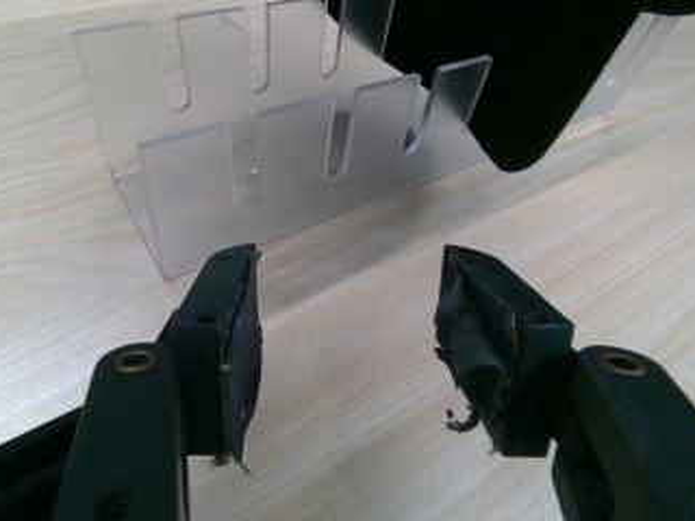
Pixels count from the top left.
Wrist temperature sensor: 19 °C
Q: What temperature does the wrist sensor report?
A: The wrist sensor reports 19 °C.
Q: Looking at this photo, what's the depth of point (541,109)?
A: ~0.177 meters.
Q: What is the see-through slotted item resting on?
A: It is resting on the light wooden surface.
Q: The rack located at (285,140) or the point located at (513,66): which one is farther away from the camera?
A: The point located at (513,66).
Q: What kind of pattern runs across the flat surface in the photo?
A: It has a pale, streaky wood-grain pattern.
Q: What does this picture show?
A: A robot gripper with two dark, worn jaws is open above a pale wood-grain surface, facing a clear slotted plastic holder with a black object behind it.
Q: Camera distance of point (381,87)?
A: ~0.167 meters.
